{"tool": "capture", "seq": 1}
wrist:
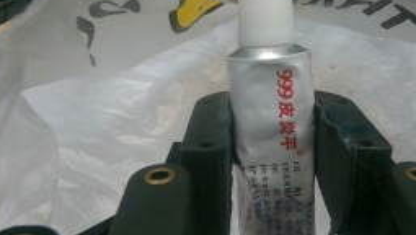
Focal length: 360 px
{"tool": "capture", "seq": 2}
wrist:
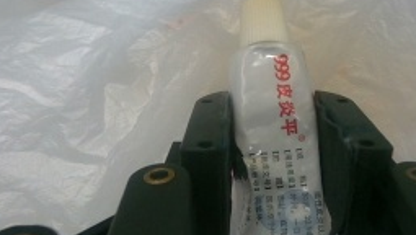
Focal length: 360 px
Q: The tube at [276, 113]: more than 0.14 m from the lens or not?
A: No
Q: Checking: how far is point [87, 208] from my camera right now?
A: 0.118 m
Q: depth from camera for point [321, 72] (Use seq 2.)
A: 0.142 m
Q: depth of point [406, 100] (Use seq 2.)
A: 0.130 m
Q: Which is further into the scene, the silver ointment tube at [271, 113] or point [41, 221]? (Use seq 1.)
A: Point [41, 221]
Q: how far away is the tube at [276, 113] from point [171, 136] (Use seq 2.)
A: 0.050 m
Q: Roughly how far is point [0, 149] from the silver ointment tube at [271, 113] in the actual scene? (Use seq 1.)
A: 0.273 m
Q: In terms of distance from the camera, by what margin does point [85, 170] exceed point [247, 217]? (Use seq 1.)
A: 0.169 m
